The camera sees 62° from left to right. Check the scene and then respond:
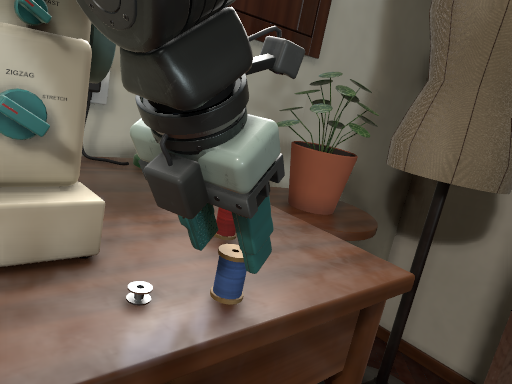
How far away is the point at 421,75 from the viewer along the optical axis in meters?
1.554

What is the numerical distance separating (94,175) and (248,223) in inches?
18.20

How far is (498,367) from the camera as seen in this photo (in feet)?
3.235

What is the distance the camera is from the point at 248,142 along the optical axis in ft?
0.857

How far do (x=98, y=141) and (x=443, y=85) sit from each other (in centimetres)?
88.6

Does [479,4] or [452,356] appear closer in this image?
[479,4]

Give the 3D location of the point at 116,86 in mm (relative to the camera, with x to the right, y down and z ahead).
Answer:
(-268, -203, 820)

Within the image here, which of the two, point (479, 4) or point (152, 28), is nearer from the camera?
point (152, 28)

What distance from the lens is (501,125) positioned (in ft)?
3.595

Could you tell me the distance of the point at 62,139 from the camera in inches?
15.24

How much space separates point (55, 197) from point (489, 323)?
162.9 cm

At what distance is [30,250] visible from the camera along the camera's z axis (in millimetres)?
364

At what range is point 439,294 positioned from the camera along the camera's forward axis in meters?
1.682

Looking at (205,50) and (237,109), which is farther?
(237,109)

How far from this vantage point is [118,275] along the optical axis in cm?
38.9

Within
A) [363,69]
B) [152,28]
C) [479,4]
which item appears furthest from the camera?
[363,69]

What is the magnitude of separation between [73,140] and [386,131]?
4.254 ft

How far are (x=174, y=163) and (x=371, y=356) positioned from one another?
168.5 cm

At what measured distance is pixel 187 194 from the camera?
0.267m

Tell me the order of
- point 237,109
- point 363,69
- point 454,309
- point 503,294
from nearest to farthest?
1. point 237,109
2. point 363,69
3. point 503,294
4. point 454,309

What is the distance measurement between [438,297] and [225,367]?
5.012 ft

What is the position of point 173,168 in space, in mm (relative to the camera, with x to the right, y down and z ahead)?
(-51, -15, 266)

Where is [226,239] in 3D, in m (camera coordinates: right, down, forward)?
(-0.036, 0.059, 0.528)
